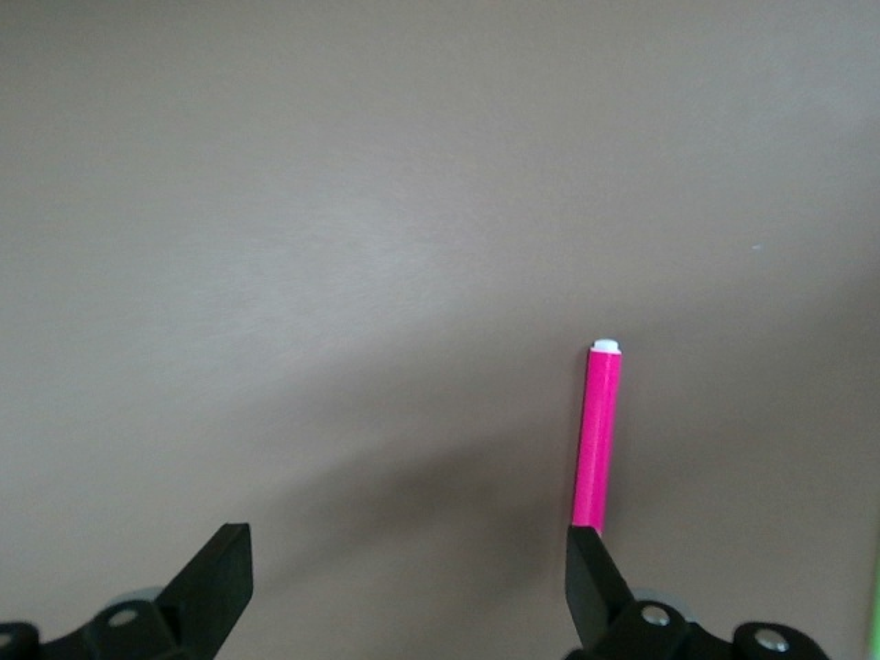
Measured against the claw, the pink marker lies right.
Measured in the wrist cam image, the pink marker's vertical distance from the end effector's aim line is 4.0 cm up.
The remaining forward travel before the fingers are even with the pink marker is 10.2 cm.
